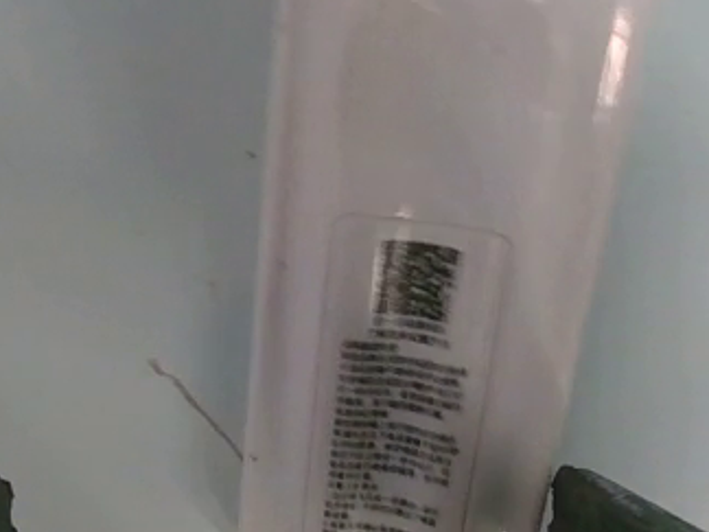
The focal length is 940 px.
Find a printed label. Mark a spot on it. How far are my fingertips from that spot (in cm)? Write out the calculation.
Where the fingertips would meet: at (279, 491), depth ≈ 14.9 cm
Printed label: at (414, 279), depth ≈ 13.6 cm
Forward = object depth − fingertip depth = 13.6 − 14.9 = -1.3 cm
Right of the fingertips ≈ 1.9 cm
Down from the fingertips ≈ -3.2 cm
Distance = √(forward² + right² + down²) = √((-1.3)² + 1.9² + (-3.2)²) = 3.9 cm
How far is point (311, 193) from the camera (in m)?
0.137
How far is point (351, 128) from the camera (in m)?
0.130
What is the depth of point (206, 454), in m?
0.172
